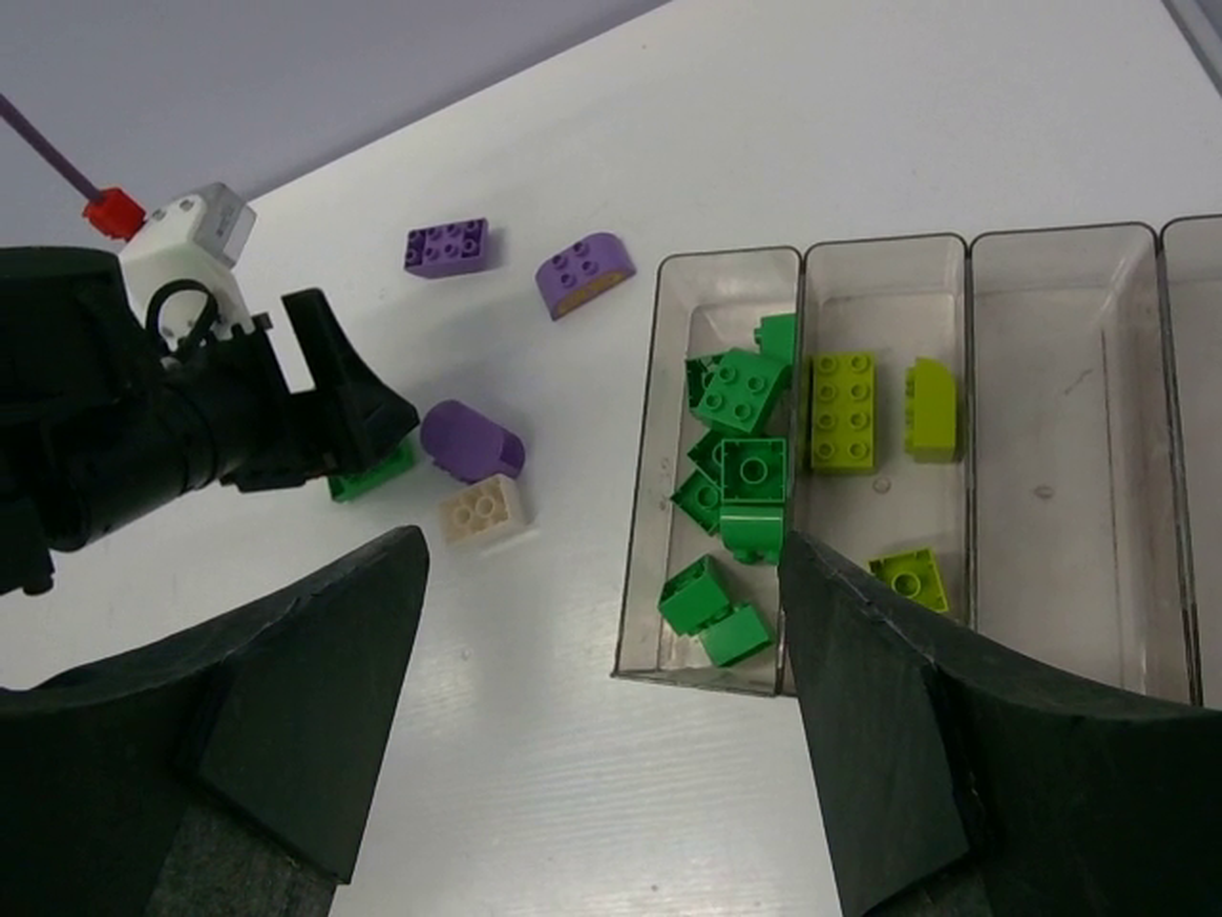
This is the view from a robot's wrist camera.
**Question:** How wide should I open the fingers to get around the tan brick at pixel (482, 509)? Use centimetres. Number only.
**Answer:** 4

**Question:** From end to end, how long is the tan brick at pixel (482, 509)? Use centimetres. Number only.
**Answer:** 5

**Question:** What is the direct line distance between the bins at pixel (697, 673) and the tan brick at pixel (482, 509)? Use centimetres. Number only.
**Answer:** 17

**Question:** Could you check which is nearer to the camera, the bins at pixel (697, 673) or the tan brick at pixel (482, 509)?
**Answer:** bins

